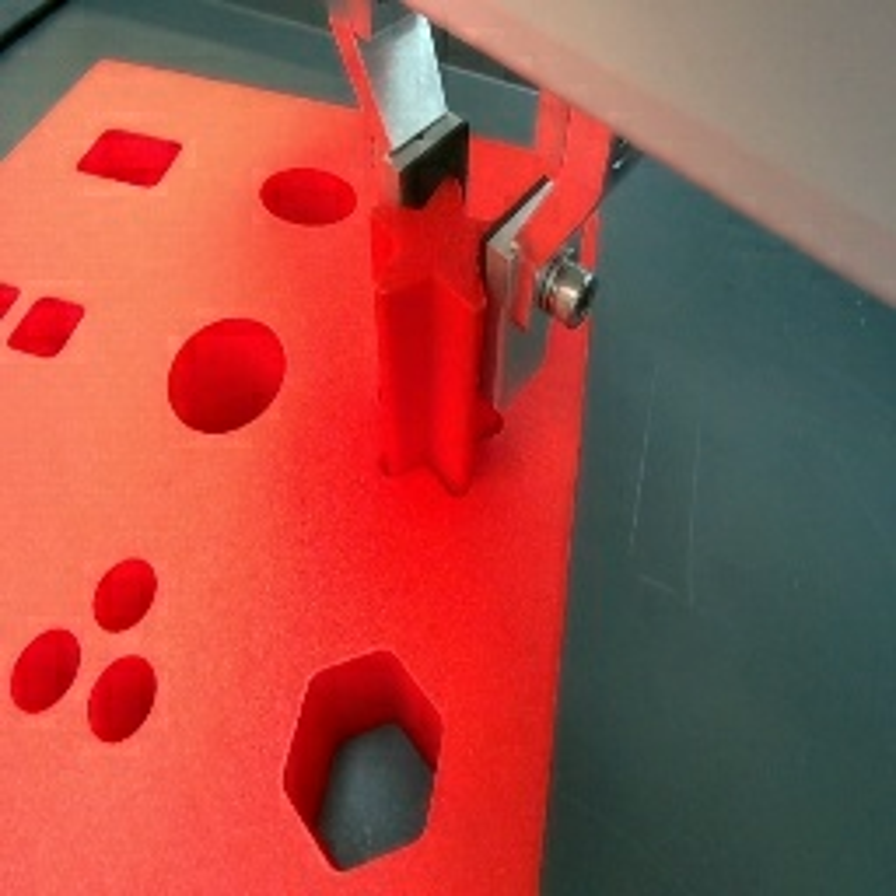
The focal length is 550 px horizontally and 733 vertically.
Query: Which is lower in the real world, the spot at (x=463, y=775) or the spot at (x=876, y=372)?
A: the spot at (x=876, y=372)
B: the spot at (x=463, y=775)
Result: A
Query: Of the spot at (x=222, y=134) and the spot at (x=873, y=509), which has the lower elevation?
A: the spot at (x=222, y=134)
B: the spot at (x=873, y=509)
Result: B
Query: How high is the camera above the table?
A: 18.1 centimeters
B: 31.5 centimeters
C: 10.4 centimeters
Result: A
